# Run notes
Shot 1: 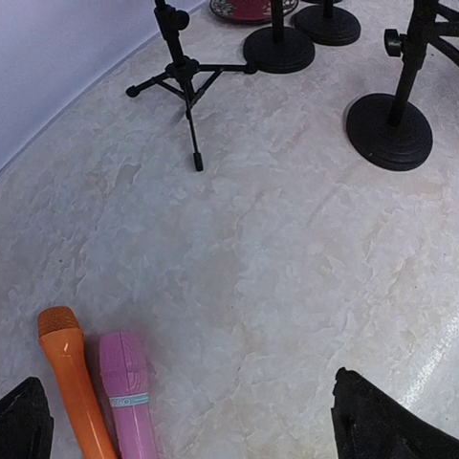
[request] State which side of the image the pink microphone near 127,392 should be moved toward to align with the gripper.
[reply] right
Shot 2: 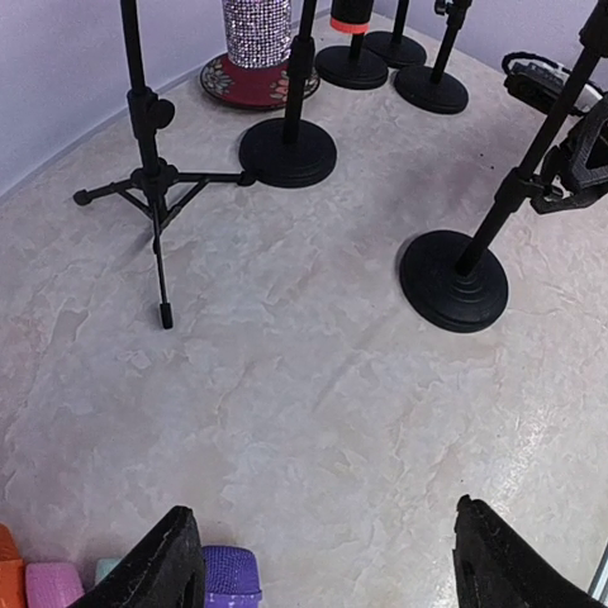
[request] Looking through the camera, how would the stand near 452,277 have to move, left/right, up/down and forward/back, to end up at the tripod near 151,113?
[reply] 0.243 m to the left, 0.110 m up and 0.129 m back
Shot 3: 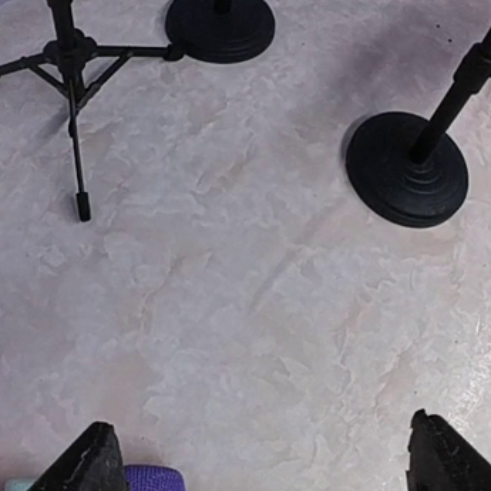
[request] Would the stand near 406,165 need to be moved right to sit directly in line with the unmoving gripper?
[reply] no
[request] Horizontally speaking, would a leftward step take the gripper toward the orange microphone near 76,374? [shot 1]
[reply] yes
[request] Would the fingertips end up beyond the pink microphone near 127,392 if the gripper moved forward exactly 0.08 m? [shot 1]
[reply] no
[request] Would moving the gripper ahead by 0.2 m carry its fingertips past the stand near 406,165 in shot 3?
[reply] no
